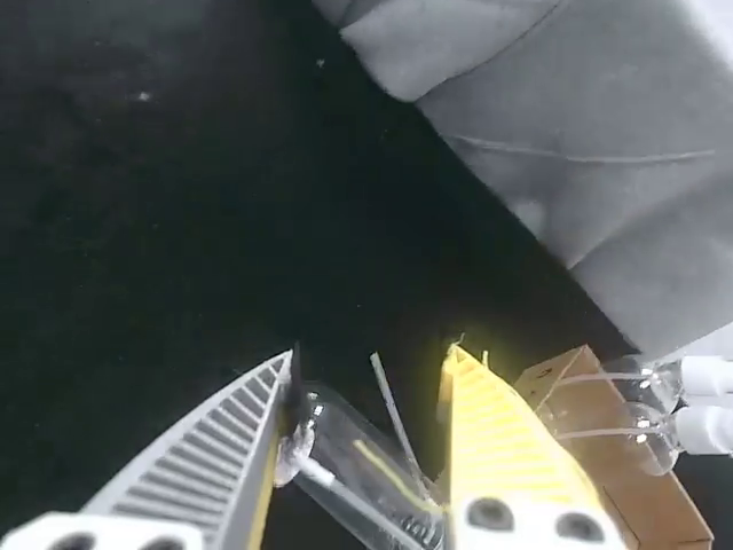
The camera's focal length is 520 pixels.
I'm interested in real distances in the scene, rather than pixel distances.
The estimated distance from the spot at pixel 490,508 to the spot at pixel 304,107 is thirty-four centimetres.
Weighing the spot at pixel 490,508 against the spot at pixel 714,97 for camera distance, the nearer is the spot at pixel 490,508.
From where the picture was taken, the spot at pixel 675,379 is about twenty-nine centimetres away.
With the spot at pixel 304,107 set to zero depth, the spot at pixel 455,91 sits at six centimetres.
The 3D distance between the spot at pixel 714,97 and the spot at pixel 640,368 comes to nineteen centimetres.
